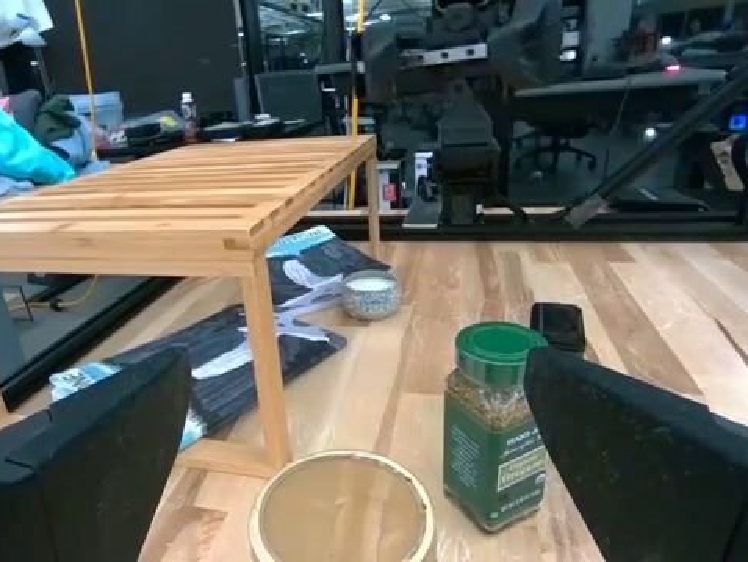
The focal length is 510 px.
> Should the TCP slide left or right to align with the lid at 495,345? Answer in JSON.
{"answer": "right"}
